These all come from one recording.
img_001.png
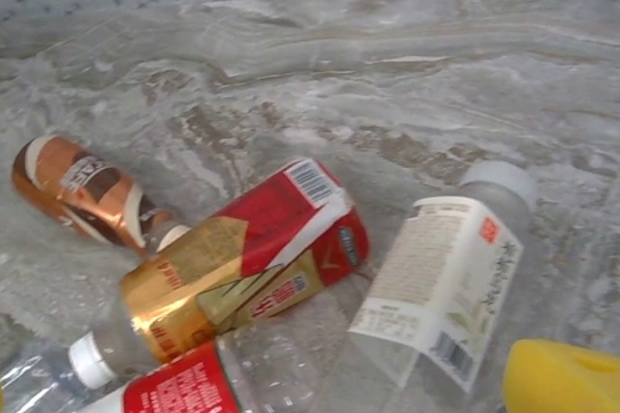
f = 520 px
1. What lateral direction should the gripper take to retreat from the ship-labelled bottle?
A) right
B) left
A)
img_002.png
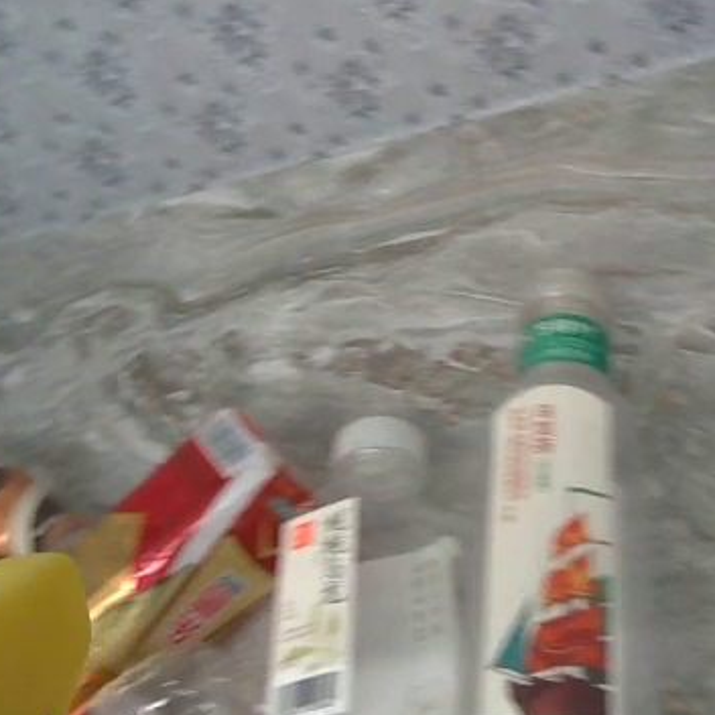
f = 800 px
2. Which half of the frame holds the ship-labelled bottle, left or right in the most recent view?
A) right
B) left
A)
